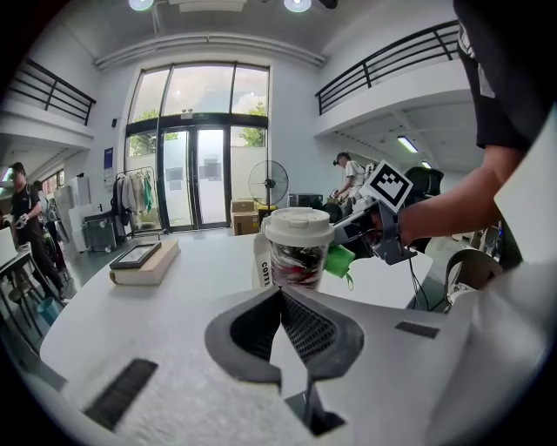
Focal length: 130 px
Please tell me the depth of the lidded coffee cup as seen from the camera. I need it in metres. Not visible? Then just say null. Approx. 0.14 m.
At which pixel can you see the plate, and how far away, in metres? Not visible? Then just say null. null
